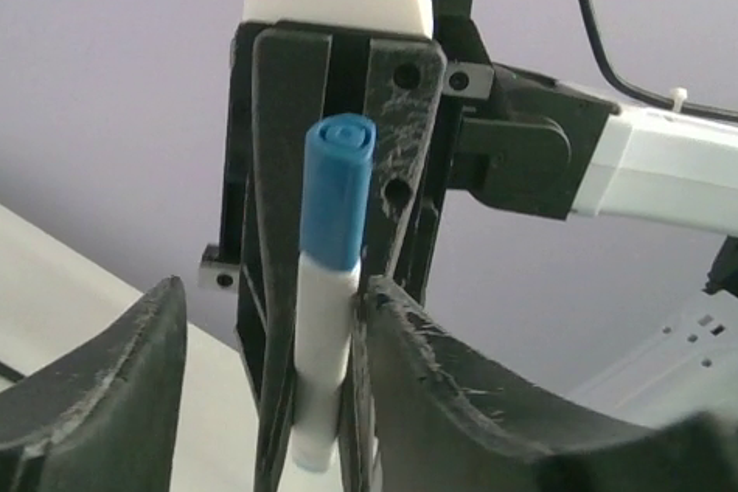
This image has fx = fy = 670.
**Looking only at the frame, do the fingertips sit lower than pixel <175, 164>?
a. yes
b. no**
a

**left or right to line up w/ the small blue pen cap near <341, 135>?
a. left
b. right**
b

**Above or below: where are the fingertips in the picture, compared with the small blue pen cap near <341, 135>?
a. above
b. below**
b

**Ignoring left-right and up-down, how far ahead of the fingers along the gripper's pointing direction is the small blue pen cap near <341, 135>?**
0.6 cm.

